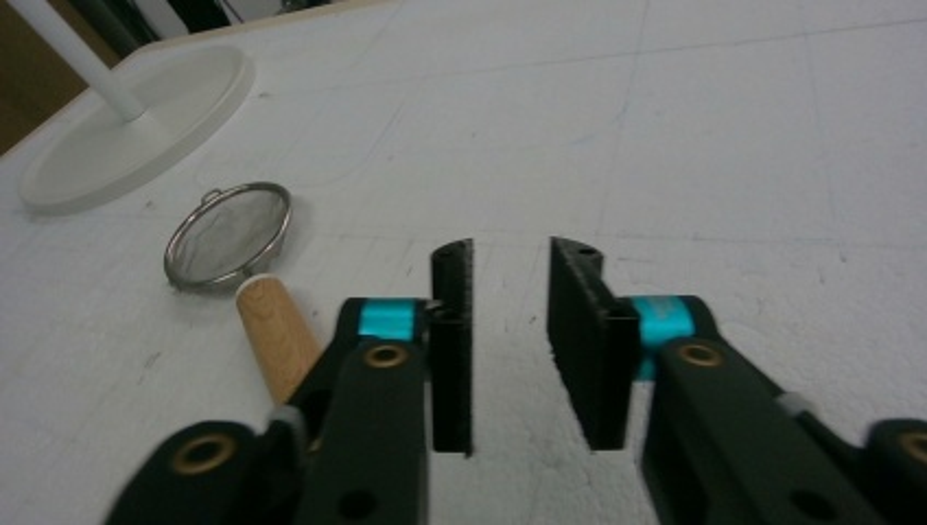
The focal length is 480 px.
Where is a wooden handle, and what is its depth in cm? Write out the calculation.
Pixel: (287, 353)
Edges: (253, 346), (305, 324)
Span in the image = √((305 − 253)² + (346 − 324)²) = 56 px
Actual span ≈ 2.1 cm
Distance = focal length × actual span ÷ span in the image = 480 × 2.1 ÷ 56 = 18.0 cm
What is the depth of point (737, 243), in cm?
15.8
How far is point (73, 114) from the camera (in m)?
0.50
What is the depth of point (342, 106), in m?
0.31
